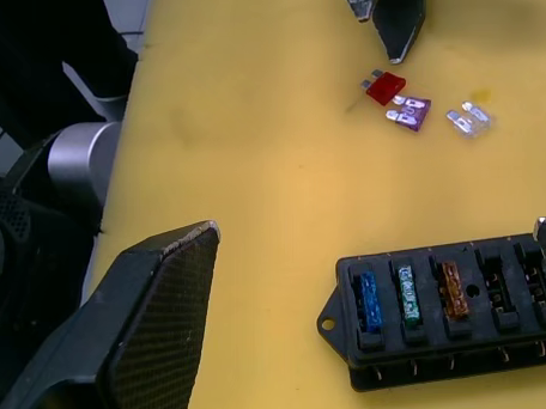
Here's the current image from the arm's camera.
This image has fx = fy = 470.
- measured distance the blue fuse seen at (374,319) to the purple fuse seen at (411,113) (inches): 4
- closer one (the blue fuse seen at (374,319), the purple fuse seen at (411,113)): blue fuse
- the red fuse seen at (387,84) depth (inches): 10
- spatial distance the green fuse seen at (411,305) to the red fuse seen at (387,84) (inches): 5
